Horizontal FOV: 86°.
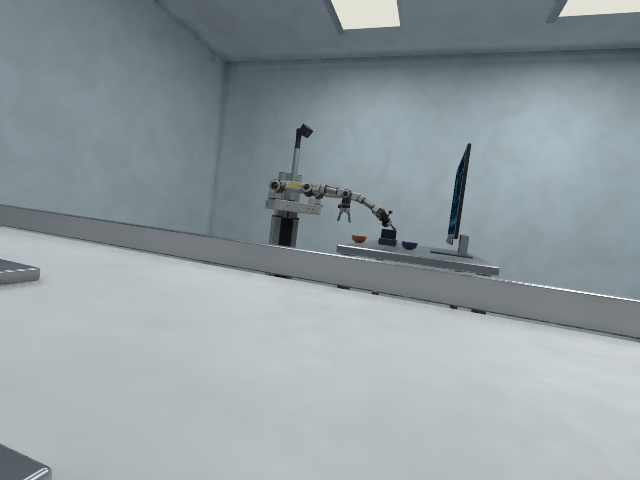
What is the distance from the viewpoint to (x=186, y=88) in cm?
420.3

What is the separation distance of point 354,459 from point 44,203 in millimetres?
3559

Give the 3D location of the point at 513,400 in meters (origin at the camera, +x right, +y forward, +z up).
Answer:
(0.153, 0.269, -0.126)

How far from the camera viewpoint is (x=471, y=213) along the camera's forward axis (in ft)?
12.836

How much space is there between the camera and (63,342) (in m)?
0.275

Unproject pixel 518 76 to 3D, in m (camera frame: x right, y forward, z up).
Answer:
(2.181, 3.743, 1.796)

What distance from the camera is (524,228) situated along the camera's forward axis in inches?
147.61

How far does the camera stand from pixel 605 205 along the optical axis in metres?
3.519

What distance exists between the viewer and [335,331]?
0.386 metres

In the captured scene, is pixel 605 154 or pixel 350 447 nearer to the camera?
pixel 350 447

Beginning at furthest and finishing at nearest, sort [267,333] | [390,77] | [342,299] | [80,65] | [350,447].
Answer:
1. [390,77]
2. [80,65]
3. [342,299]
4. [267,333]
5. [350,447]

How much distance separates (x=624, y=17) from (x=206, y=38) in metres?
4.337

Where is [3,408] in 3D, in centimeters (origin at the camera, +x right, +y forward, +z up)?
(-17.3, 18.6, -9.2)

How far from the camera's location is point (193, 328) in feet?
1.122

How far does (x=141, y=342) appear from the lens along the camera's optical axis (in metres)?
0.293

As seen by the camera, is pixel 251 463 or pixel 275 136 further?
pixel 275 136

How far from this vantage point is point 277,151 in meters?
4.650

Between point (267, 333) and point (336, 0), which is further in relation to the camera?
point (336, 0)

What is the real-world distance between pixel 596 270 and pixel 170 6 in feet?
17.432

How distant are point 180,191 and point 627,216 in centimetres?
499.4

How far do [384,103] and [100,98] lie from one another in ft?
9.978

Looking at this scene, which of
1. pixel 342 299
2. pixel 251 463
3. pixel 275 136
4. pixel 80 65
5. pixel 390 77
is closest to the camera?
pixel 251 463

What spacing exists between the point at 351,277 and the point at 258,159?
4352 millimetres
